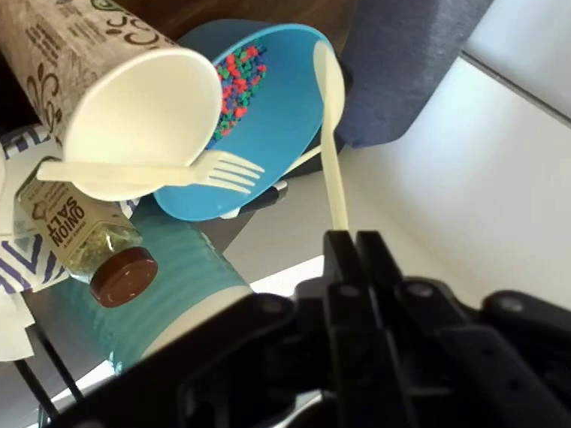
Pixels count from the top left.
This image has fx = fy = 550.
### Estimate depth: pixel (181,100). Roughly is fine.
11 in

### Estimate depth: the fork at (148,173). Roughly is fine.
11 in

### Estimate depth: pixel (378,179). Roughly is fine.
77 in

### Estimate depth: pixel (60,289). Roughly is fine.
19 in

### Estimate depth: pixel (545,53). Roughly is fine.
61 in

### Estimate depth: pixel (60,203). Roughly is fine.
14 in

